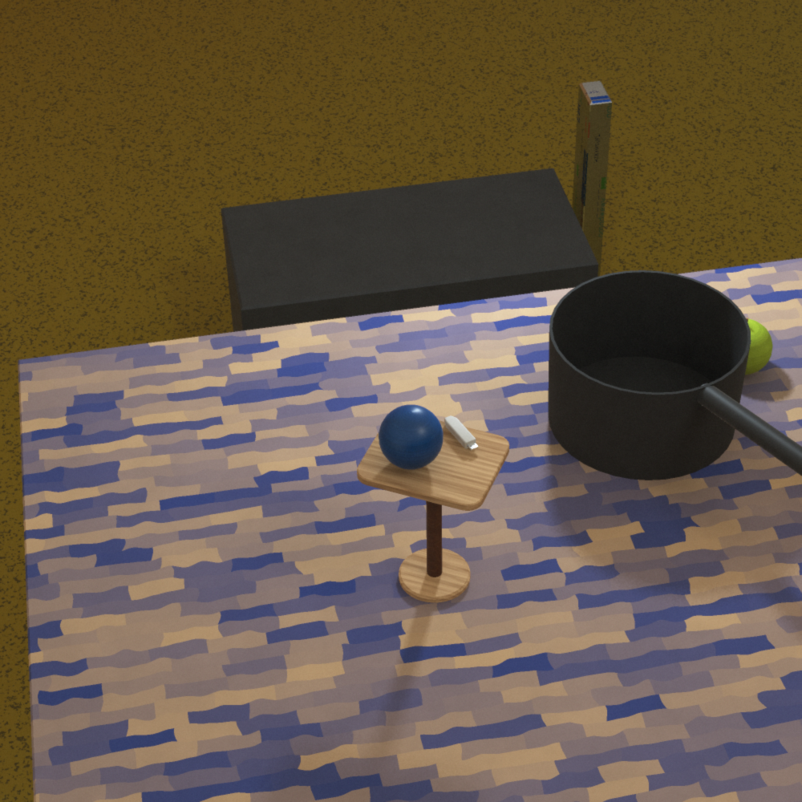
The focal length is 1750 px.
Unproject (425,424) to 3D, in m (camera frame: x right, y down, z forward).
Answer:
(0.021, 0.020, 1.505)

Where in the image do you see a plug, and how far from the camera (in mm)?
(460, 433), 1561 mm

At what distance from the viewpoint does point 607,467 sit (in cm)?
175.0

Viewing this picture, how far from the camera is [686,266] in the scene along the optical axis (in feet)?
11.791

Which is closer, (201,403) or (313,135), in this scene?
(201,403)

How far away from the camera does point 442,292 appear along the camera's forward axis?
2998 mm

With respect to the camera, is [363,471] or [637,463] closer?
[363,471]

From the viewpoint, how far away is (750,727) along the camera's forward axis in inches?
59.43

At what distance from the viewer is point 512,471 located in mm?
1760

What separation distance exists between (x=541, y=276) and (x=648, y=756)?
63.53 inches

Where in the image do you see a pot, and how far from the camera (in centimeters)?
(656, 355), 188.4 centimeters

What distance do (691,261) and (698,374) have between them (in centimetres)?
178.4

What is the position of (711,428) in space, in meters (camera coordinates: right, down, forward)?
(0.307, 0.027, 1.726)

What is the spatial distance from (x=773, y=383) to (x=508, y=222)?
1.310 meters

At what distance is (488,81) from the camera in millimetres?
4171

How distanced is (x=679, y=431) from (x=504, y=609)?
0.839 ft

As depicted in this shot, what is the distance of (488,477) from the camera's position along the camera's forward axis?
1.529m

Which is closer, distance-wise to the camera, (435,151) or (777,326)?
(777,326)

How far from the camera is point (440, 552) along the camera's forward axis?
5.325 feet
